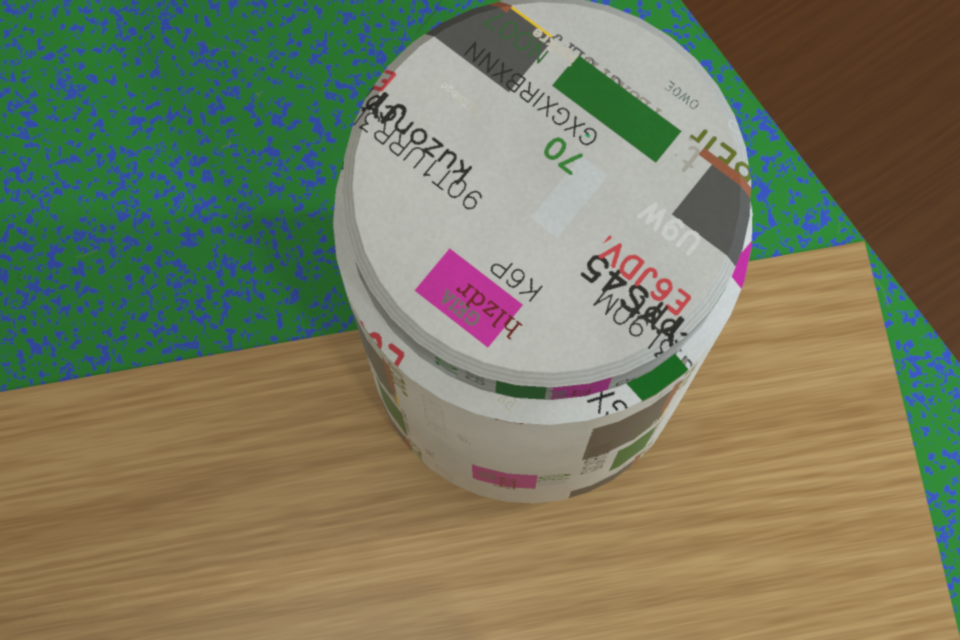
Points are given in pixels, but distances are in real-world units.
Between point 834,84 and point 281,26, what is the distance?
3.145ft

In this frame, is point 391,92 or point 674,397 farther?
point 674,397

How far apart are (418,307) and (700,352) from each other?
0.052 m

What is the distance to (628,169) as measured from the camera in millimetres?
280

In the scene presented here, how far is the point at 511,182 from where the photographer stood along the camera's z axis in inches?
11.02

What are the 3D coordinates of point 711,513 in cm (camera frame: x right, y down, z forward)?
(5.4, 4.5, 39.7)

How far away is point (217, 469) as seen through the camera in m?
0.400

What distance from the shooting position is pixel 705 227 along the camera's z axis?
10.95 inches

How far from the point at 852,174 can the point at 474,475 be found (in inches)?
39.14

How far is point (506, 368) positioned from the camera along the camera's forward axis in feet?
0.895

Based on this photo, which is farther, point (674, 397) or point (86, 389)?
point (86, 389)

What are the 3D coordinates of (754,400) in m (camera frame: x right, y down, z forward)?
(0.065, 0.019, 0.403)

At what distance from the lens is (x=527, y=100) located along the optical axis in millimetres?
283

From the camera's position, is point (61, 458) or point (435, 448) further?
point (61, 458)

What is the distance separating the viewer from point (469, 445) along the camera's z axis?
328 mm

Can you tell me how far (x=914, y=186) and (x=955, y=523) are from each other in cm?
94.4

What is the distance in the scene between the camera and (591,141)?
282 mm
